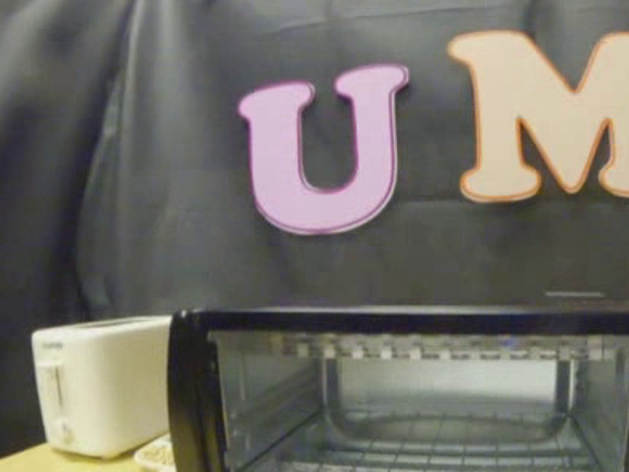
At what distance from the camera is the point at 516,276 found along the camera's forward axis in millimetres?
706

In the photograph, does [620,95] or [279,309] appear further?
[620,95]

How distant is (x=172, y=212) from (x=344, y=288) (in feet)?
1.19

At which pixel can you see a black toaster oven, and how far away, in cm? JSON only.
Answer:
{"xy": [453, 439], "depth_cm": 43.4}

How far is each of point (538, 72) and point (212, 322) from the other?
66.6 cm

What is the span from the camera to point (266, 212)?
0.87 m

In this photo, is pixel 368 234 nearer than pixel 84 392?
No

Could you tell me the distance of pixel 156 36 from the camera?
3.345ft

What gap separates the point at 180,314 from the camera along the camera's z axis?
0.31 m

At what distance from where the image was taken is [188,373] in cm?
30.2

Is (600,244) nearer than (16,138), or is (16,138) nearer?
(600,244)

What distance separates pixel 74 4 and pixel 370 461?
1.14 m

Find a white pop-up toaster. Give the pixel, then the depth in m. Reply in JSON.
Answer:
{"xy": [100, 384], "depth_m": 0.528}

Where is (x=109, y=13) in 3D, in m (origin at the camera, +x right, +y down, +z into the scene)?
(-0.479, -0.588, 1.015)

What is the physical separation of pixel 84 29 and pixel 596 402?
116.6 centimetres

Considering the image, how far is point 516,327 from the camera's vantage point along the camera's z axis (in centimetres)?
24.8

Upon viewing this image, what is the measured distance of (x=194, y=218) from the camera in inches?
36.00

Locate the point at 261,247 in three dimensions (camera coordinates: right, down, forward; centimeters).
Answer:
(-8.8, 1.9, 86.5)

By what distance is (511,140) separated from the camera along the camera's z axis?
0.72m
